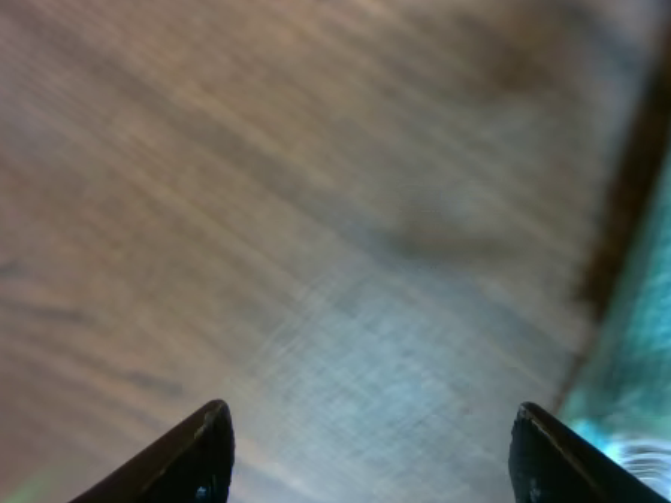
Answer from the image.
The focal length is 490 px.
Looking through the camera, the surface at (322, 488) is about 6.4 inches away.
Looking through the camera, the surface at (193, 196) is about 5.9 inches away.
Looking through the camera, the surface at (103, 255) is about 6.8 inches away.
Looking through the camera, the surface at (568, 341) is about 4.6 inches away.
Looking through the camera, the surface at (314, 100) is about 5.0 inches away.
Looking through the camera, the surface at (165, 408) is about 7.1 inches away.
